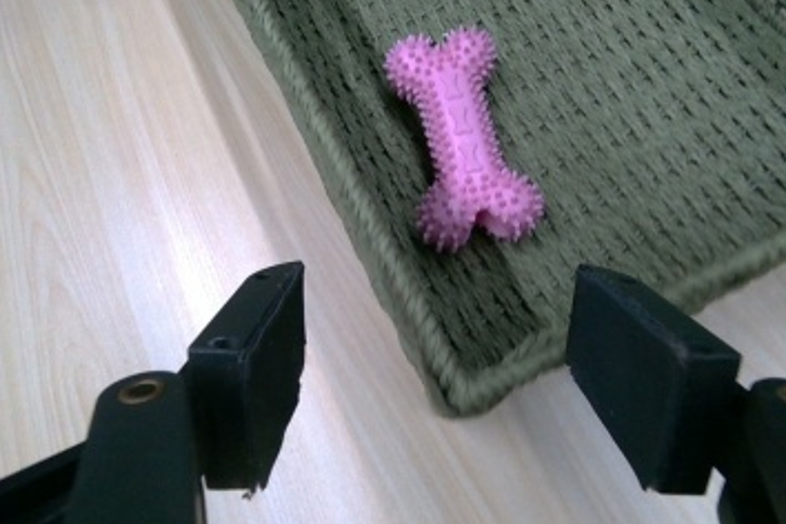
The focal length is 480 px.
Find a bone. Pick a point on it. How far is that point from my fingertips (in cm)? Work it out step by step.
Where the fingertips would meet: pixel (428, 287), depth ~ 11.2 cm
Bone: pixel (465, 136), depth ~ 22.8 cm
Forward = object depth - fingertip depth = 22.8 - 11.2 = 11.6 cm
Right of the fingertips ~ 2.7 cm
Down from the fingertips ~ -6.4 cm
Total distance = sqrt(forward**2 + right**2 + down**2) = sqrt(11.6**2 + 2.7**2 + (-6.4)**2) = 13.5 cm
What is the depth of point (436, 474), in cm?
21.8
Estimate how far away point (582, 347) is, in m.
0.095
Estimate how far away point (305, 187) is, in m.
0.268
